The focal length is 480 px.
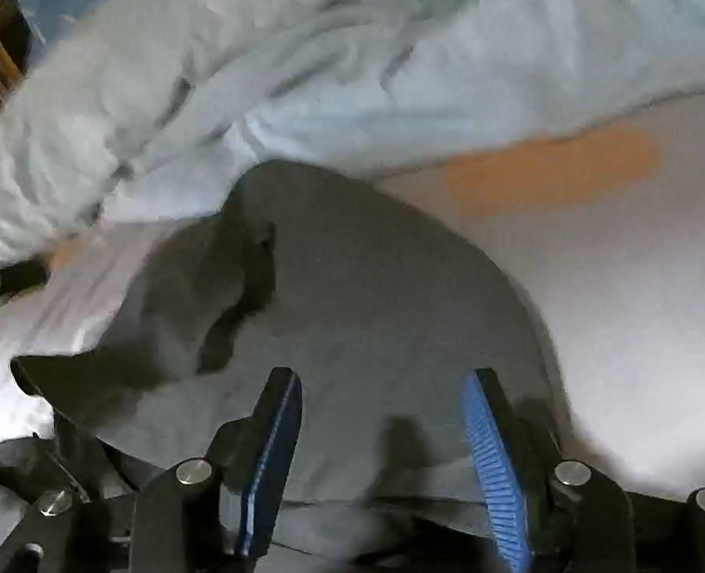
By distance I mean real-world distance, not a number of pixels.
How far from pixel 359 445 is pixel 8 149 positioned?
0.749m

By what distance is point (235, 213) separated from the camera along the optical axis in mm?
290

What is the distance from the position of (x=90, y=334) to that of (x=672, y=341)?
1.358ft

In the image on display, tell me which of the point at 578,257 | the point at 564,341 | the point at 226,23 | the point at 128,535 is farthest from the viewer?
the point at 226,23

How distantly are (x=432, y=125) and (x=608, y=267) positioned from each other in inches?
6.35

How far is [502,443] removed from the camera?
8.5cm

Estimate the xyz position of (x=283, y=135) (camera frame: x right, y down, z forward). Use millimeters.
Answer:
(-58, -124, 382)

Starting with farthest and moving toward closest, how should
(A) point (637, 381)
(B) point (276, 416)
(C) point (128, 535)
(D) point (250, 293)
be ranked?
(D) point (250, 293)
(A) point (637, 381)
(B) point (276, 416)
(C) point (128, 535)

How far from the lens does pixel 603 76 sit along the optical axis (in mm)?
267

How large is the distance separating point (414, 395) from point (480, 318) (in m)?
0.041

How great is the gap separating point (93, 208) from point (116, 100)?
5.85 inches

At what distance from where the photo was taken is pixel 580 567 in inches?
2.13

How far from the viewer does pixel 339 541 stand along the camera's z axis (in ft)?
0.465

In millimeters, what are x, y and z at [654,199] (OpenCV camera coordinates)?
(148, -41, 202)

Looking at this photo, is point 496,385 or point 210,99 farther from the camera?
point 210,99

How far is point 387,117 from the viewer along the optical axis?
316 millimetres

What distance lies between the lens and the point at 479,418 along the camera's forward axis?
0.337 ft

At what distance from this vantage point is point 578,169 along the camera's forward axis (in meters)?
0.243

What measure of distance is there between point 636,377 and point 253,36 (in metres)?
0.483

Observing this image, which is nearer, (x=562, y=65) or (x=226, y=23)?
(x=562, y=65)

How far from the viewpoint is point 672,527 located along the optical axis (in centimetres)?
6.3

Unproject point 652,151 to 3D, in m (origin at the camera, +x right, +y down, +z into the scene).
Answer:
(0.168, -0.074, 0.226)

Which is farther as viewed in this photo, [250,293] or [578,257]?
[250,293]
